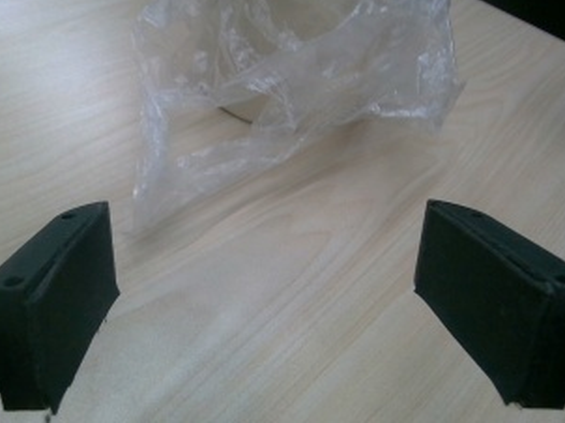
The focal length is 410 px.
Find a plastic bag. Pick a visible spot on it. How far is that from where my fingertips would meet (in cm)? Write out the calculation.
Where the fingertips would meet: pixel (261, 225), depth ≈ 11.4 cm
Plastic bag: pixel (289, 77), depth ≈ 19.7 cm
Forward = object depth − fingertip depth = 19.7 − 11.4 = 8.3 cm
Right of the fingertips ≈ 2.1 cm
Down from the fingertips ≈ -6.6 cm
Total distance = √(forward² + right² + down²) = √(8.3² + 2.1² + (-6.6)²) = 10.8 cm
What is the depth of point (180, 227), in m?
0.216
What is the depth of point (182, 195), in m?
0.219
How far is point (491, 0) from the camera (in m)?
0.548
